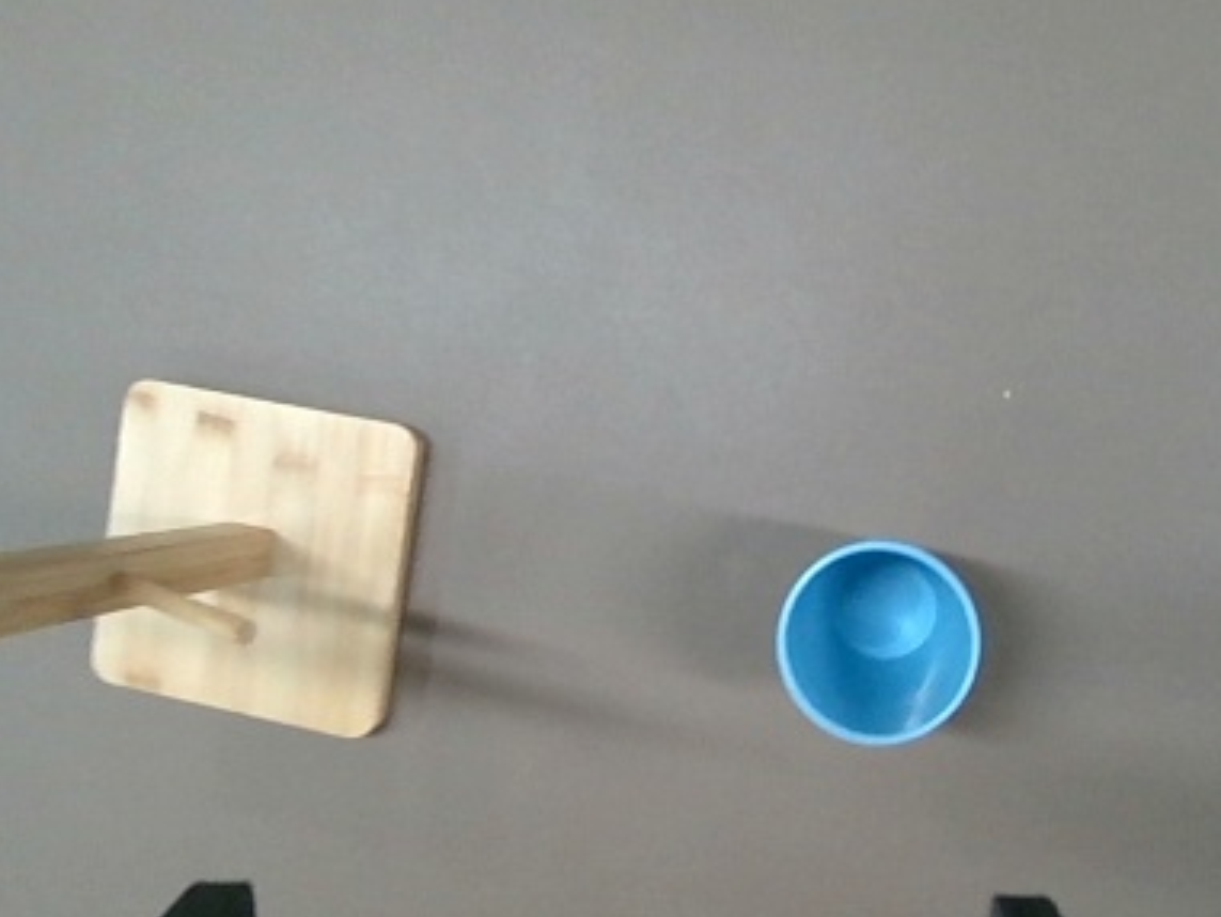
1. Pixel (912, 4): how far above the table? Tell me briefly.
Its height is 0.000 meters.
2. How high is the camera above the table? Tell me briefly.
The camera is at 0.591 meters.
